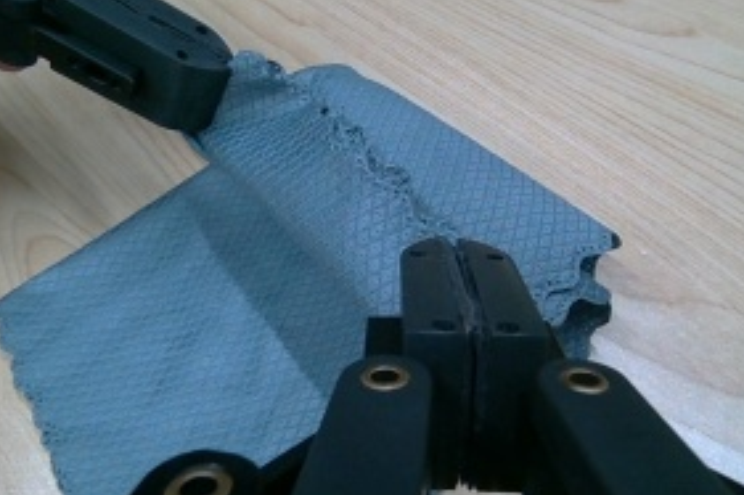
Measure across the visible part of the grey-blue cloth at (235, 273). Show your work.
Actual size ≈ 14.4 cm
Edges: (13, 363), (507, 164)
Size in the image = √((507 − 13)² + (363 − 164)²) = 533 px
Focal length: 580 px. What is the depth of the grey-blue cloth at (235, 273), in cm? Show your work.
Distance = focal length × actual size / size in the image = 580 × 14.4 / 533 = 15.7 cm
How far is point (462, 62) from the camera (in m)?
0.216
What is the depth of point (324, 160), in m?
0.123
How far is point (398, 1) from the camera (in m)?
0.242
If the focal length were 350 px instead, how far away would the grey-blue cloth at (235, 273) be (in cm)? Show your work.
Distance = focal length × actual size / size in the image = 350 × 14.4 / 533 = 9.5 cm
